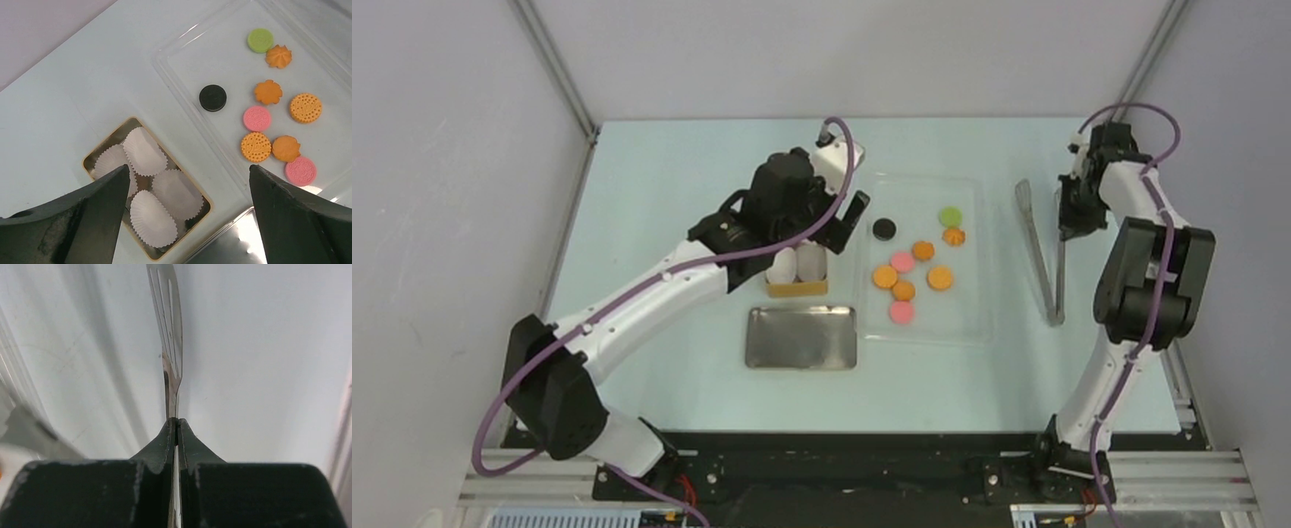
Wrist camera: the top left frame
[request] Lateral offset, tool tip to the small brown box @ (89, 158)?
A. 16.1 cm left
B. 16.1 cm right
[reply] A
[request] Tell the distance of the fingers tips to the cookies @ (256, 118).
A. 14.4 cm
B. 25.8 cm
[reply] B
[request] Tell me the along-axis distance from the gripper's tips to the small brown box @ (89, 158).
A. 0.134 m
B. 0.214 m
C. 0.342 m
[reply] A
